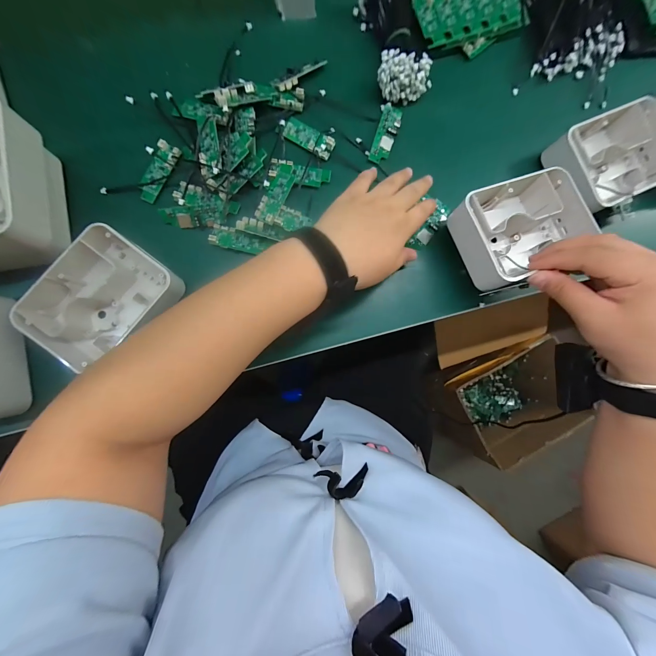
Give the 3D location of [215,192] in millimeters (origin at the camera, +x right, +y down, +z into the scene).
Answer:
(-127, -153, 316)

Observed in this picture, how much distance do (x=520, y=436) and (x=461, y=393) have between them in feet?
0.628

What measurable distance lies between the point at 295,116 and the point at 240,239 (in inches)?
6.34

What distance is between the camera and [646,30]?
13.97 inches

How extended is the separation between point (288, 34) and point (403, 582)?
56.0 cm

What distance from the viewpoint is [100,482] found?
0.177 meters

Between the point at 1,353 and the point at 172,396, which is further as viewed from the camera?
the point at 1,353

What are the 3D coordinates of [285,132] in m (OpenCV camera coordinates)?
(-0.049, -0.229, 0.326)

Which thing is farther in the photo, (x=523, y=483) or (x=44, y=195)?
(x=523, y=483)

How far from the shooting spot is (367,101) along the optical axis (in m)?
0.342

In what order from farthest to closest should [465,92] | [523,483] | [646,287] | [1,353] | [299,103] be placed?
[523,483] → [465,92] → [299,103] → [1,353] → [646,287]

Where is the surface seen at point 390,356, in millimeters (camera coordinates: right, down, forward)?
(119, 55, 530)

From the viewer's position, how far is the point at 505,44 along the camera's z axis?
35.6 centimetres

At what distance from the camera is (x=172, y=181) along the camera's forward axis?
0.322 metres

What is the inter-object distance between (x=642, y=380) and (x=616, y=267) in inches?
3.78

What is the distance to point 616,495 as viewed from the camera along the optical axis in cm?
27.0

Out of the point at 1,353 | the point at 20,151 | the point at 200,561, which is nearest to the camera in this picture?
the point at 200,561

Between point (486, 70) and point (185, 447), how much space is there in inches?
27.72

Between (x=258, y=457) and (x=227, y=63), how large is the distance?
1.586 feet

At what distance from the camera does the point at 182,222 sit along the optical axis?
1.027ft

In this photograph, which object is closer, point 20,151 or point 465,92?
point 20,151

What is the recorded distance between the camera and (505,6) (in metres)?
0.334

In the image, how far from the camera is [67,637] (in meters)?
0.127
